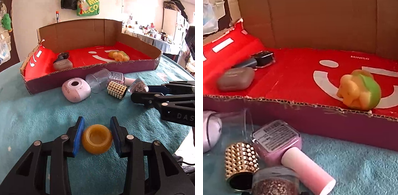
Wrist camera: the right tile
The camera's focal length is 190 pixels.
Who's closer to the camera, the gold studded cylinder at pixel <242, 166> or the yellow-green toy at pixel <360, 91>?
the gold studded cylinder
Need depth of the grey case at pixel <235, 79> from the camera. Give it in cm.
24.3 centimetres
Give me the range from the camera to the spot at pixel <213, 45>. Give it in cm.
31.8 centimetres
What distance separates the spot at pixel <310, 161> from the camera, in cm?
13.0 centimetres
Could you estimate how far the pink bottle at pixel <280, 143> is from the camera, in cm?
14.0 centimetres
Distance of the spot at pixel <312, 153> from the lens, in cm?
15.2 centimetres
